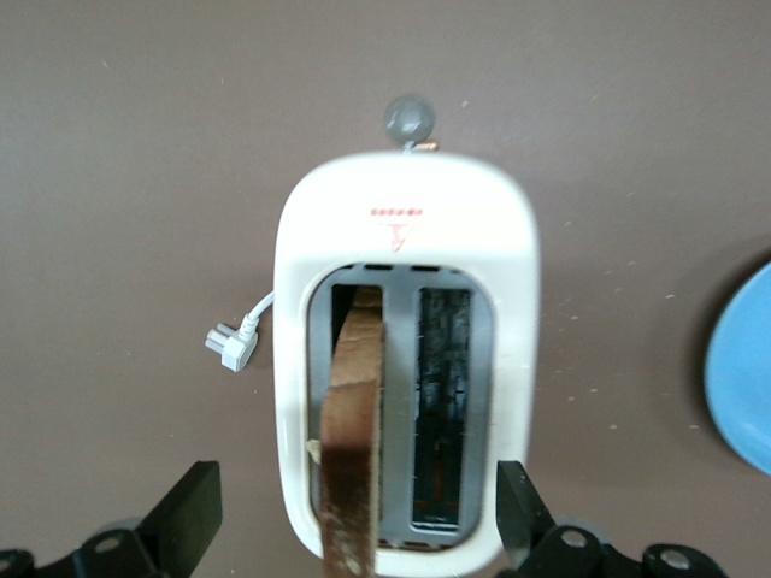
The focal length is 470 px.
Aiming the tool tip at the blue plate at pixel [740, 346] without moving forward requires 27 cm to the right and 1 cm up.
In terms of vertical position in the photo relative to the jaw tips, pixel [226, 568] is further down.
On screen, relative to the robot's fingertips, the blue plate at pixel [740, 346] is higher.
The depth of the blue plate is 35 cm.
